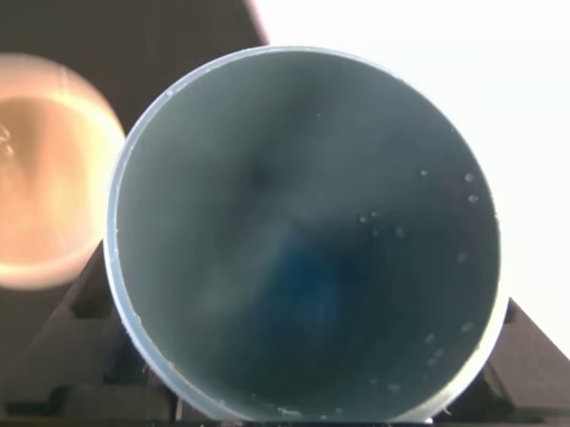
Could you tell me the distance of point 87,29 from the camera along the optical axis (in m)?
0.246

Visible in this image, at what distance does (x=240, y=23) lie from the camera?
1.187ft

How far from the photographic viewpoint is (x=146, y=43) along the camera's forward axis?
0.284 meters

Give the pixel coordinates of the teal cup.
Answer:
(305,237)

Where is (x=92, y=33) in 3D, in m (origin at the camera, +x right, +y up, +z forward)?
(-0.130, 0.122, 0.249)

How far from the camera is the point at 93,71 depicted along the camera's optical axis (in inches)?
9.95

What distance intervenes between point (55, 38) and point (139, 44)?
6.3 centimetres

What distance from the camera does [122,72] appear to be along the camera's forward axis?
27.1cm

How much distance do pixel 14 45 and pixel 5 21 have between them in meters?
0.013

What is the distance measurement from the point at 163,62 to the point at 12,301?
0.205 metres

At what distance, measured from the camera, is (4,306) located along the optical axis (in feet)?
0.743

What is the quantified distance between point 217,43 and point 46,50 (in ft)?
0.503

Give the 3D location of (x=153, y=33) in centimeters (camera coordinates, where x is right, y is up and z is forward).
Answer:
(-10.1, 13.8, 28.7)

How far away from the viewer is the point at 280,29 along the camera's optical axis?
39.3 centimetres

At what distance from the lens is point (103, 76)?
0.259 m
